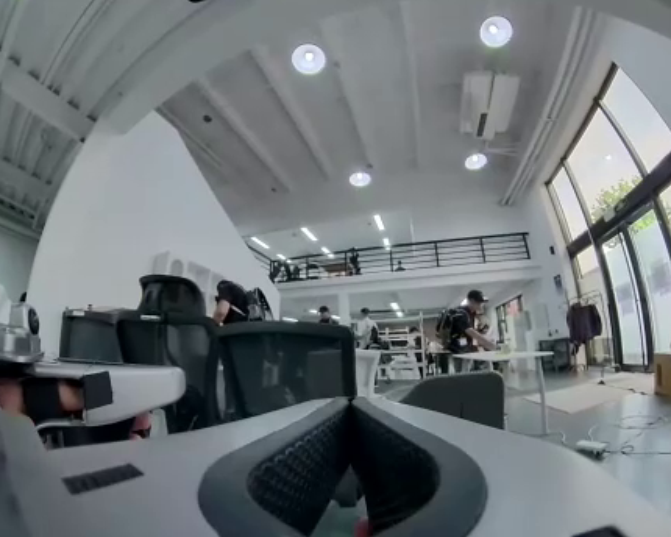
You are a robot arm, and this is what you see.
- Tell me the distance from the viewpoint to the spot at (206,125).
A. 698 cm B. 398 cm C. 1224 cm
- B
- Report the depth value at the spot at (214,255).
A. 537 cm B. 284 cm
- B
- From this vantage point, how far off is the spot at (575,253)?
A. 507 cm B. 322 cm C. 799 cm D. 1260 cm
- B
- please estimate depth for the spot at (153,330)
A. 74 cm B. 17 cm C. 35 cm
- A
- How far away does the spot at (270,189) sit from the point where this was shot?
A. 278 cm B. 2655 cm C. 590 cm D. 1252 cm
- C
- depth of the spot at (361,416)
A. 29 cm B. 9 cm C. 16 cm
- B
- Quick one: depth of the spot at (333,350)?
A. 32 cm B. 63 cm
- B
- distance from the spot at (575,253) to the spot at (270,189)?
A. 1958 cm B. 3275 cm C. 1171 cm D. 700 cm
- D
